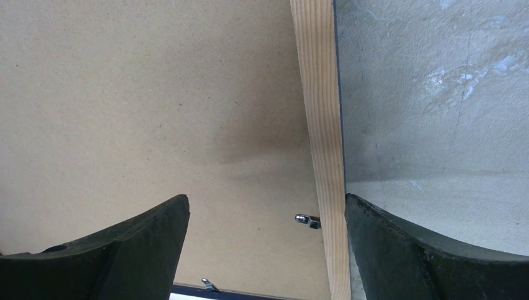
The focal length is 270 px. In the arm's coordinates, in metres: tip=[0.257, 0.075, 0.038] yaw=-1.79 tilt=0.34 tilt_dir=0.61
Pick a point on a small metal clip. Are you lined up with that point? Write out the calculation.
Small metal clip: pixel (304, 219)
Going straight down, the gripper lands at: (276, 175)
Offset right in the picture ≈ 0.021 m
Offset up in the picture ≈ -0.032 m
Picture right, in the arm's axes = (cos(yaw), sin(yaw)) = (cos(-1.79), sin(-1.79)) = (-0.217, -0.976)
Picture up, in the arm's axes = (-sin(yaw), cos(yaw)) = (0.976, -0.217)
Move = offset right × picture right + offset up × picture up = 0.021 × (-0.217, -0.976) + (-0.032) × (0.976, -0.217) = (-0.036, -0.014) m
New position = tip + move = (0.257, 0.075) + (-0.036, -0.014) = (0.221, 0.061) m
Distance to move = √((-0.036)² + (-0.014)²) = 0.039 m
Lined up (within 0.02 m)? 0.039 ≥ 0.02, so no
